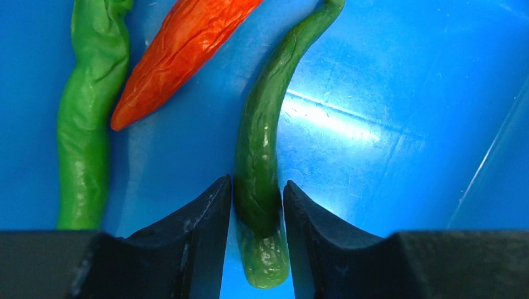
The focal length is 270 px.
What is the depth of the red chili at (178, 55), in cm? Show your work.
Physical size ≈ 2.3 cm
Endpoints: (156, 35), (196, 72)
Size in pixels = sqrt((196 - 156)^2 + (72 - 35)^2) = 54 px
Depth = focal length * physical size / size in pixels = 270 * 2.3 / 54 = 11.5 cm
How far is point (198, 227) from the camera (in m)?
0.09
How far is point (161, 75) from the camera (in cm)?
11.9
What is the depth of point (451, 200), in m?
0.18
